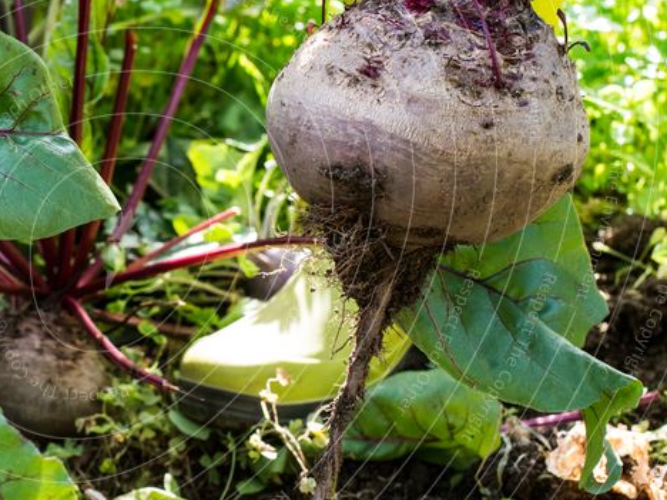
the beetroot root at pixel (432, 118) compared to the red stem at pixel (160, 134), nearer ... the beetroot root
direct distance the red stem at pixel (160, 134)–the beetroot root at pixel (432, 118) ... 0.254 m
